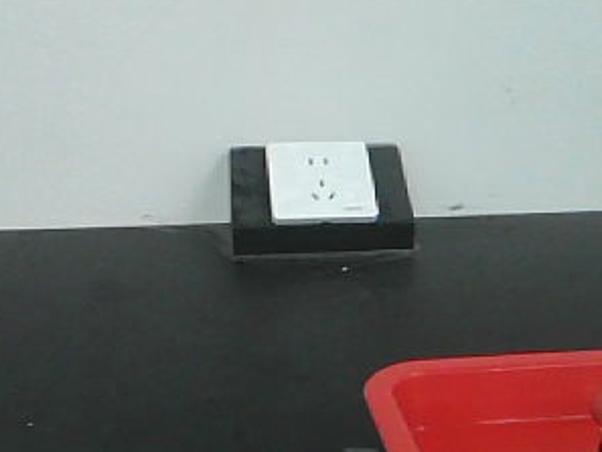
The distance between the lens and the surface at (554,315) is 68.0 cm.
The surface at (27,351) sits 63.0 cm from the camera.
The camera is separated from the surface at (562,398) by 52.9 cm.
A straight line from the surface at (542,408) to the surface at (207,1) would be 45.7 cm long.
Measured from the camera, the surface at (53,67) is 83.2 cm away.
